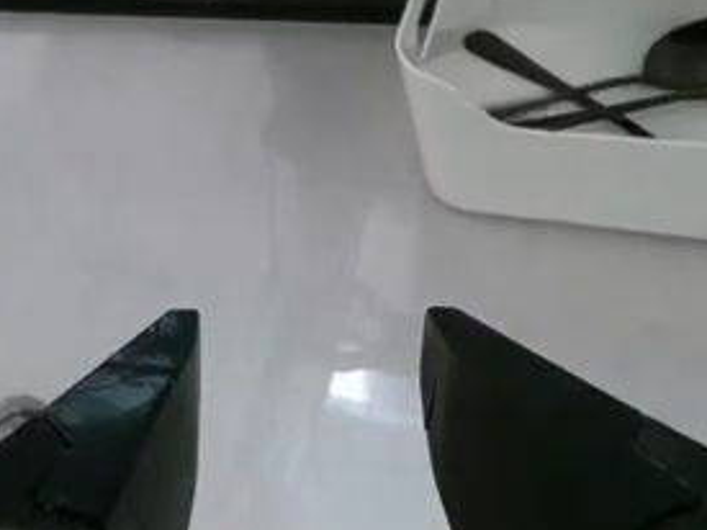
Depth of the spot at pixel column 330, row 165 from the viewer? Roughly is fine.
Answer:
41 centimetres, roughly.
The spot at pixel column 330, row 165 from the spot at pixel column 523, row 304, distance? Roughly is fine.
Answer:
I'd say 11 centimetres.
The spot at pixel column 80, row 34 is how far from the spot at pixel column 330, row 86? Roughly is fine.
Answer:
I'd say 17 centimetres.
